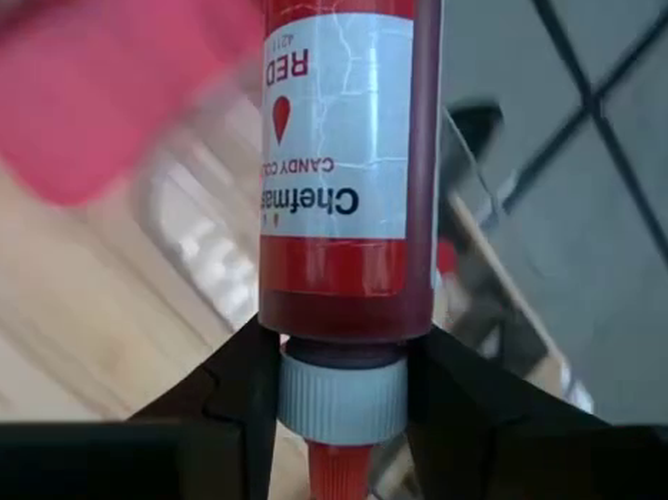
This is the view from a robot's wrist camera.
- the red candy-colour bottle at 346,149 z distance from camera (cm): 7.8
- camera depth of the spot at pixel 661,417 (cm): 214.2
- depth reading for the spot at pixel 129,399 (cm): 26.4
